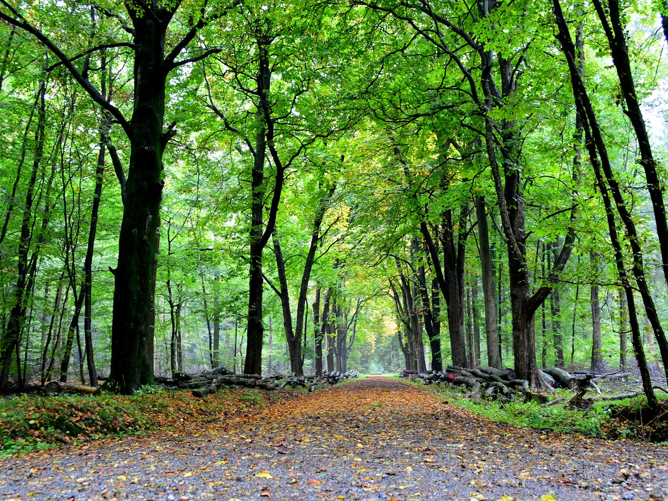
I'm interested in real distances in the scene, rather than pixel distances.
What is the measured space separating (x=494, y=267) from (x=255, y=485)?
18495 millimetres

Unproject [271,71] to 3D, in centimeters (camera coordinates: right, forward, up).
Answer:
(-173, 1137, 496)

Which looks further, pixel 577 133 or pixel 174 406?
pixel 174 406

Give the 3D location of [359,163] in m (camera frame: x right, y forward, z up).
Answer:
(0.90, 14.05, 3.00)

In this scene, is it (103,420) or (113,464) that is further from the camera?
(103,420)

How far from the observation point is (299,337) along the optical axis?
16.2 m

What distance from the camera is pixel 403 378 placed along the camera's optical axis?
996 inches

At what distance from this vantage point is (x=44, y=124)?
965 cm

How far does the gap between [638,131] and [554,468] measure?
4.44 meters

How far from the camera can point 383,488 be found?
10.5 feet

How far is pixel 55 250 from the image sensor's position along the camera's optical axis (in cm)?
1070

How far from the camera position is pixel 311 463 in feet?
13.4

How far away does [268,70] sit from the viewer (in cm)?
1249

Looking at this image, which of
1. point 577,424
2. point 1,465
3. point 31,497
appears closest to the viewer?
point 31,497

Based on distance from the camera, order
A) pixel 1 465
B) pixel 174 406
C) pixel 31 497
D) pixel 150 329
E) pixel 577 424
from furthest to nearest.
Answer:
pixel 150 329 → pixel 174 406 → pixel 577 424 → pixel 1 465 → pixel 31 497

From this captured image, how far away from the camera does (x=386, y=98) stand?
8.48 m

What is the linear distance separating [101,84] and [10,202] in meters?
4.07

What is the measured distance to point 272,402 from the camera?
1066 cm

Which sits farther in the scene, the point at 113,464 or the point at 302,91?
the point at 302,91

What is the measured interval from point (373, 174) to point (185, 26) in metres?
6.48

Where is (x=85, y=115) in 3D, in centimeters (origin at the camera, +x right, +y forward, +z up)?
(-594, 1003, 323)

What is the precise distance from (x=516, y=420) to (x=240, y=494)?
4.89 meters

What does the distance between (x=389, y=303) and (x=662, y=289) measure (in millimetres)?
18870
